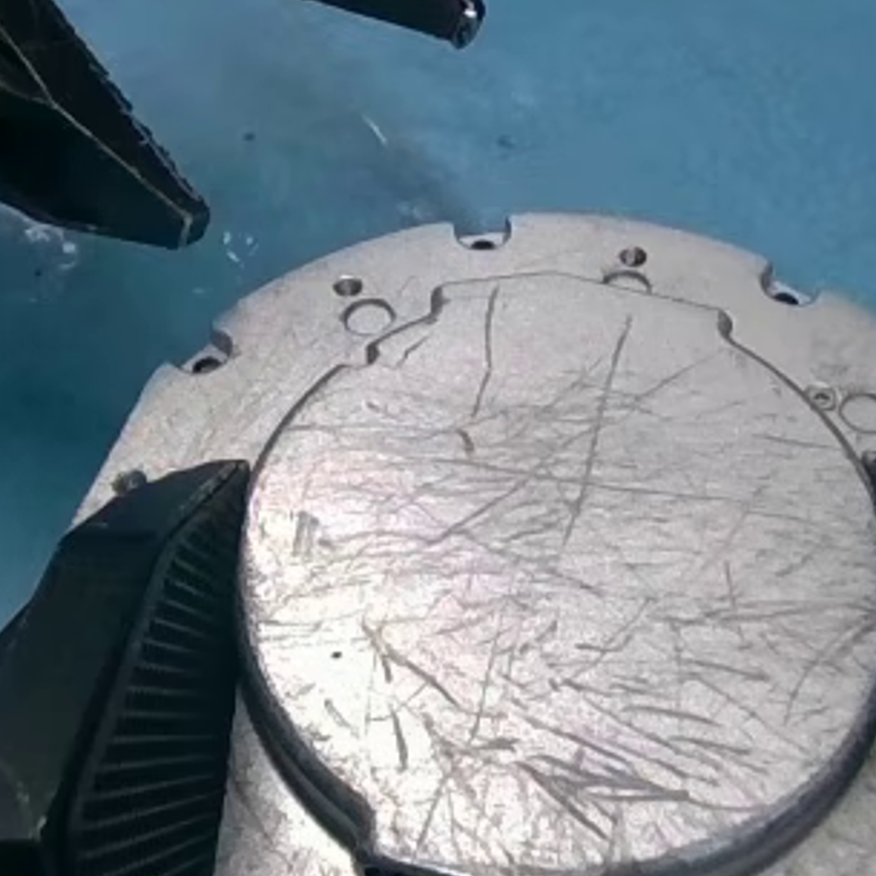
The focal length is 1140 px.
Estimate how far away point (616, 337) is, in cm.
11.2
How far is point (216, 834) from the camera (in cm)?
8.5
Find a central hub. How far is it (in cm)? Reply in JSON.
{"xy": [572, 618], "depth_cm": 9.1}
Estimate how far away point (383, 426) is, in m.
0.105
